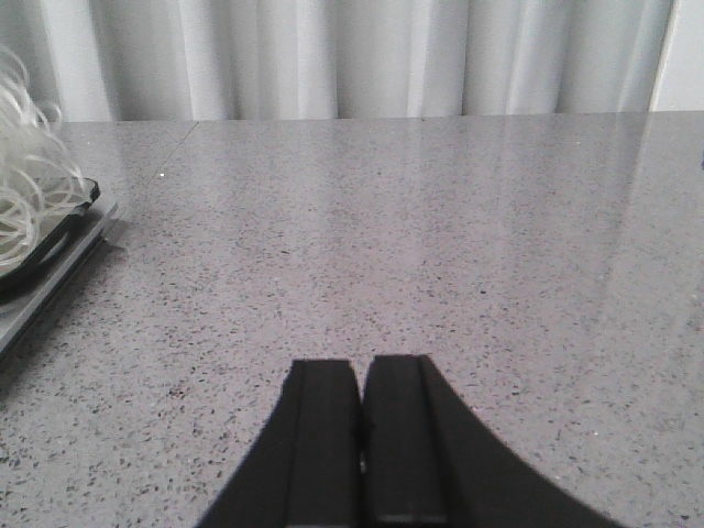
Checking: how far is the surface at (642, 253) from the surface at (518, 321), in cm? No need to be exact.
Around 13 centimeters
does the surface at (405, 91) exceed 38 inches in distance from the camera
No
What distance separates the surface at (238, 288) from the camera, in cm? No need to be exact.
Around 31 centimeters
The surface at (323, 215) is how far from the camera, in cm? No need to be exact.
Around 41 centimeters
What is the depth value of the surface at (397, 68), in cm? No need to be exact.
Around 69 centimeters
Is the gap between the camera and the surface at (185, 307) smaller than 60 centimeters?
Yes
